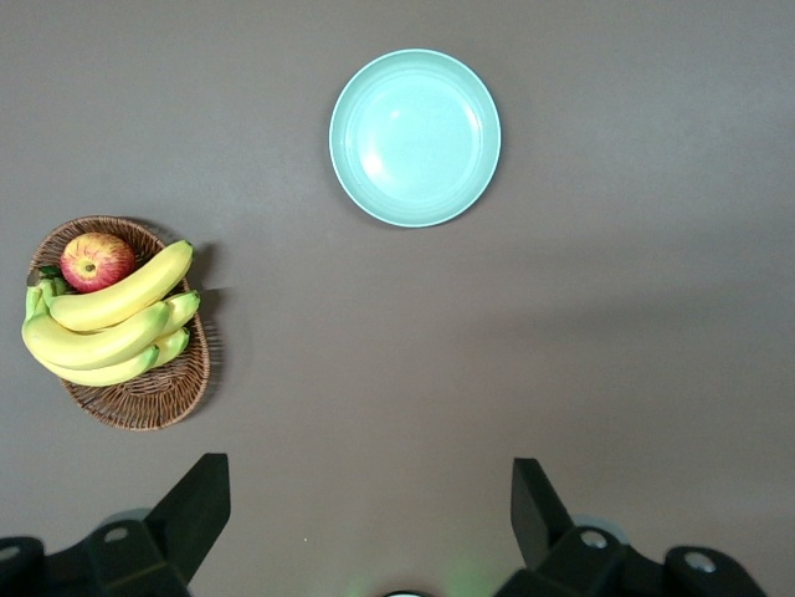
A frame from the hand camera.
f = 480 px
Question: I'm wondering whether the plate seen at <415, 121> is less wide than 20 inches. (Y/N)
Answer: Y.

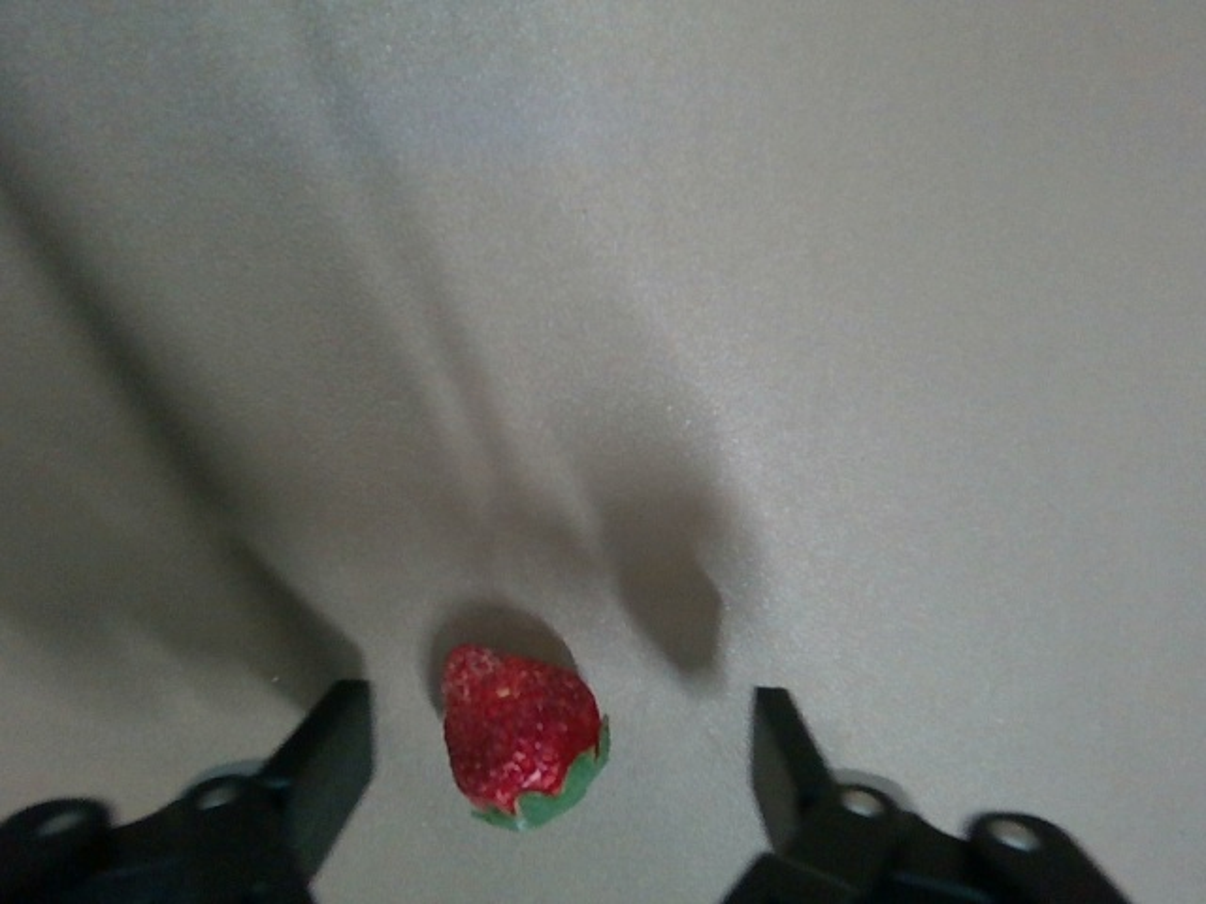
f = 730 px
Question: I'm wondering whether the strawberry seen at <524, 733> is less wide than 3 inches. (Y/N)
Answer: Y.

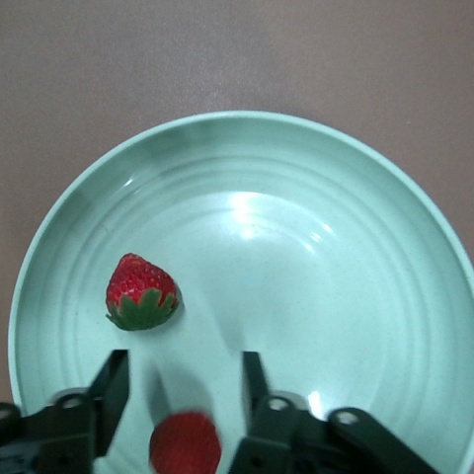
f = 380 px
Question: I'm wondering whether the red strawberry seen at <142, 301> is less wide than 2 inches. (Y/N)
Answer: Y.

